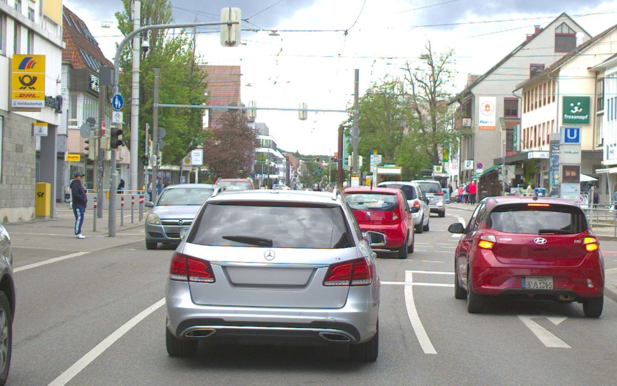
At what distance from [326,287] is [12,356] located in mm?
2477

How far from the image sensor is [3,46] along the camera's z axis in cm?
4191

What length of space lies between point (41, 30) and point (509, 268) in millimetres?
32730

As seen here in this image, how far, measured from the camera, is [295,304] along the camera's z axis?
37.3 ft

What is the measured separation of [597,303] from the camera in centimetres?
1786

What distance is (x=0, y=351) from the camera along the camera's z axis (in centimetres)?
1033

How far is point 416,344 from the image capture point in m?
14.4

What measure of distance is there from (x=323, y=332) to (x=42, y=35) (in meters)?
38.0

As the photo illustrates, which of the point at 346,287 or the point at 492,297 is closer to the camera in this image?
the point at 346,287

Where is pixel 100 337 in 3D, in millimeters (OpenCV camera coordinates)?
(-2038, 1406, 14338)

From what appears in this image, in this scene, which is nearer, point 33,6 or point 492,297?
point 492,297

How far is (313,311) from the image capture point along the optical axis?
37.3 ft

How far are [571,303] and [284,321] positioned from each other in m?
7.20

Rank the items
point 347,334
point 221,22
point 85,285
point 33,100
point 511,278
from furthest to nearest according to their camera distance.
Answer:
point 33,100 > point 221,22 > point 85,285 > point 511,278 > point 347,334

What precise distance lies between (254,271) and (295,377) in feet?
3.02

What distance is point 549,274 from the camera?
57.4 ft

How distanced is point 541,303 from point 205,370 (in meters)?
6.70

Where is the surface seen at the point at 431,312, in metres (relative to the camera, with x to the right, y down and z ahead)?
(1.53, 1.48, 18.17)

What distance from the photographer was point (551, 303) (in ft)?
57.8

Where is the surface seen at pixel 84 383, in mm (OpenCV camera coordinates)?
(-1685, 1420, 10986)

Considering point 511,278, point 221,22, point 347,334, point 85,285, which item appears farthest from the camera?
point 221,22

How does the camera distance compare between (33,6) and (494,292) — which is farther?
(33,6)

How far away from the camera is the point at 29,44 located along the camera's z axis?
1831 inches
